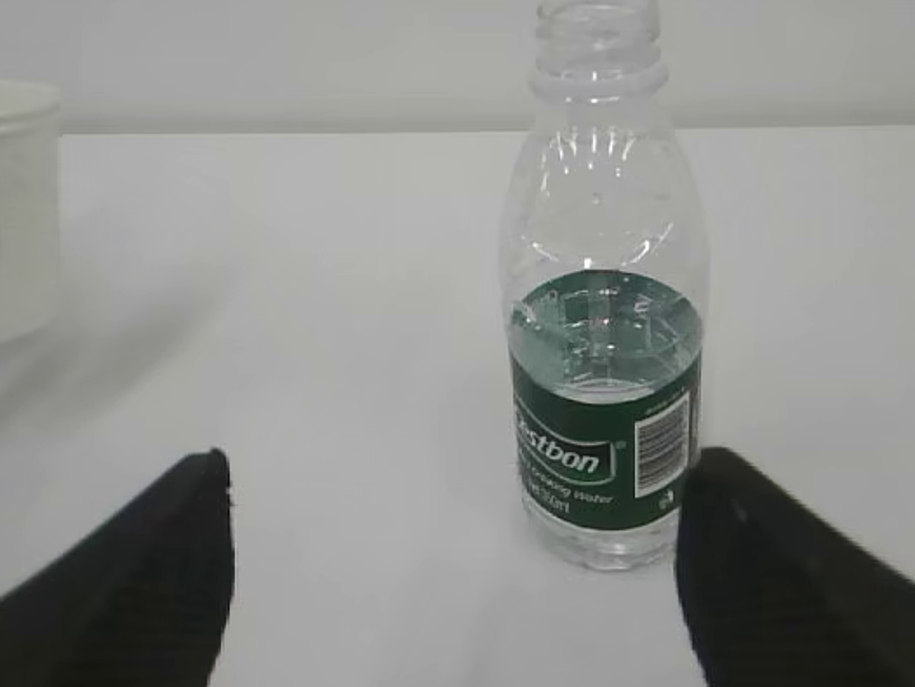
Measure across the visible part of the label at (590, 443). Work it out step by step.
Real size ≈ 5.5 cm
Edge pixels: (517, 443), (696, 443)
Size in the image = 696 - 517 = 179 px
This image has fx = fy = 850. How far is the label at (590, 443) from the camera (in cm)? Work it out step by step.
Distance from the camera = focal length · real size / size in the image = 850 · 5.5 / 179 = 26.1 cm
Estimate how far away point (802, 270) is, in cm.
39.9
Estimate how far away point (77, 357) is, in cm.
41.1
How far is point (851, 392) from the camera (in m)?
0.332
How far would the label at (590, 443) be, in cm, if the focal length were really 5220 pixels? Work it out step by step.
Distance from the camera = focal length · real size / size in the image = 5220 · 5.5 / 179 = 160.4 cm
